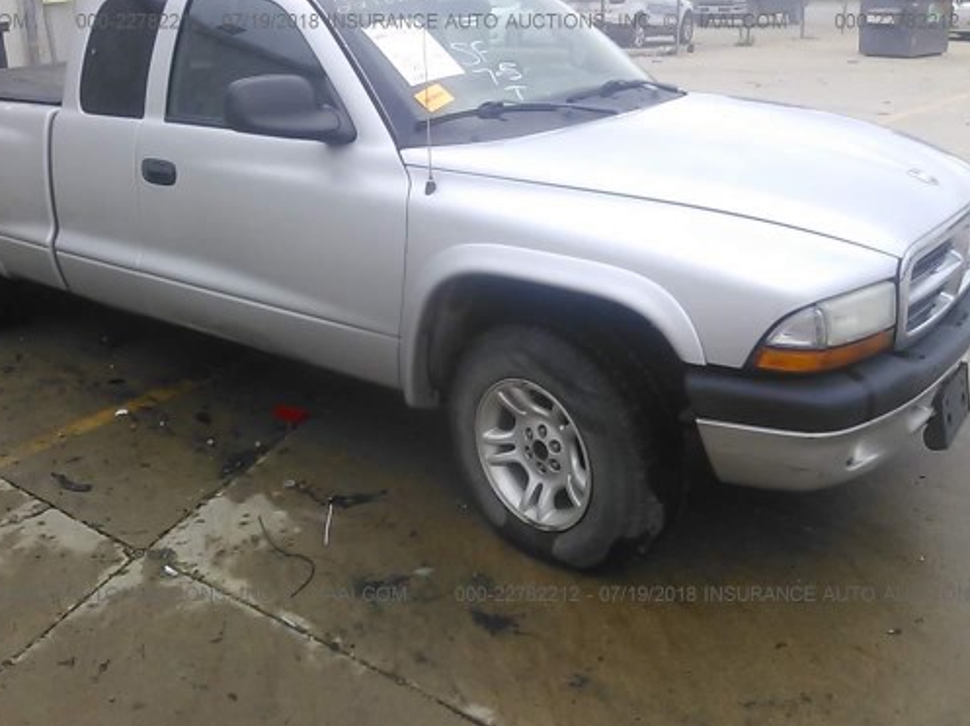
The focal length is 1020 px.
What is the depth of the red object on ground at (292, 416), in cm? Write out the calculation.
Opposite edges: (273, 411), (307, 419)
Actual span ≈ 14.9 cm
Span in the image = sqrt((307 - 273)^2 + (419 - 411)^2) = 35 px
Distance = focal length * actual span / span in the image = 1020 * 14.9 / 35 = 434.2 cm
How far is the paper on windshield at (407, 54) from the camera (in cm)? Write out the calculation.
Opposite edges: (363, 31), (464, 72)
Actual span ≈ 36.2 cm
Span in the image = sqrt((464 - 363)^2 + (72 - 31)^2) = 109 px
Distance = focal length * actual span / span in the image = 1020 * 36.2 / 109 = 338.8 cm
